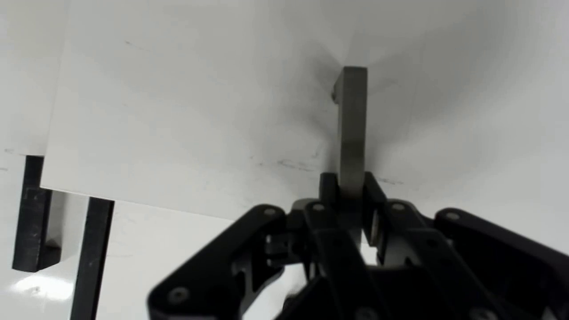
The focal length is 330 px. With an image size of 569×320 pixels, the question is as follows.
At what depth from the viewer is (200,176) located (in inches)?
7.47

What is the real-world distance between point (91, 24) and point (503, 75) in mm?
238

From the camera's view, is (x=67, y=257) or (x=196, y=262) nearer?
(x=196, y=262)

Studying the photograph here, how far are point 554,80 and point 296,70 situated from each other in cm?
15.1

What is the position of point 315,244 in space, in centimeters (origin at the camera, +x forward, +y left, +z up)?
(10.0, -0.9, -2.6)

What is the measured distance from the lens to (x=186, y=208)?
0.627 ft

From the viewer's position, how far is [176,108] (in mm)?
187

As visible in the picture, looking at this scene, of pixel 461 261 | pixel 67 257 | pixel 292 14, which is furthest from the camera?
pixel 67 257

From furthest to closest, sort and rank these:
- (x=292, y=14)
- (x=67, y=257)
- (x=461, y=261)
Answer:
(x=67, y=257) → (x=292, y=14) → (x=461, y=261)

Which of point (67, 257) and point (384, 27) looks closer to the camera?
point (384, 27)

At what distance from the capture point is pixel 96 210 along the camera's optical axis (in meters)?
0.274

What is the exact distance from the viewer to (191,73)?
0.186 meters

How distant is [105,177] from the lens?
7.41 inches

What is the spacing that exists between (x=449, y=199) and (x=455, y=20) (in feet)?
0.340

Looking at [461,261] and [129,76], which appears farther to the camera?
[129,76]

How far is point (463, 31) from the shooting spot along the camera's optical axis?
18.6 cm

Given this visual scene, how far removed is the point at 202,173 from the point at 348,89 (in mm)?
96

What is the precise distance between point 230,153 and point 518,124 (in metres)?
0.171

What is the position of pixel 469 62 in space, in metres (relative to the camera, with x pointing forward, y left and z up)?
(0.188, -0.106, 0.057)

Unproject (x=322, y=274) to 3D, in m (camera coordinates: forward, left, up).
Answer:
(0.091, -0.010, -0.032)

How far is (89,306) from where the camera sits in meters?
0.272

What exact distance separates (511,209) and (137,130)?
228 mm

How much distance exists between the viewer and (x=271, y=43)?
0.612 feet
